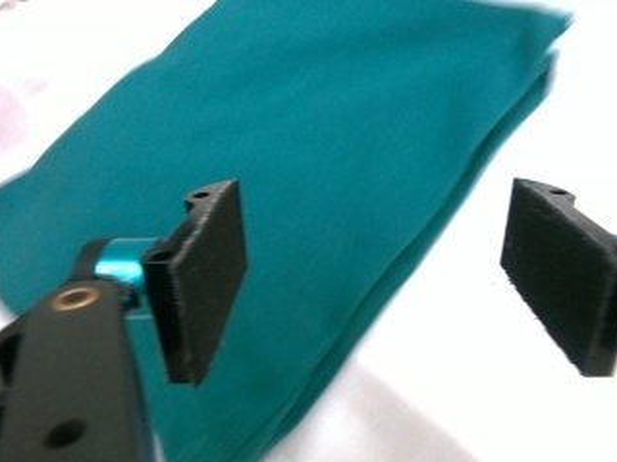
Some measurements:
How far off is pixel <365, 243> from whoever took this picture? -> 16.0 cm
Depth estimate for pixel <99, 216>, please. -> 20.8 cm
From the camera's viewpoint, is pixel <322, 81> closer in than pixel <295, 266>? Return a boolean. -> false
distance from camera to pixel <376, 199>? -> 16.8 cm
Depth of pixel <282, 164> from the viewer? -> 18.9 cm
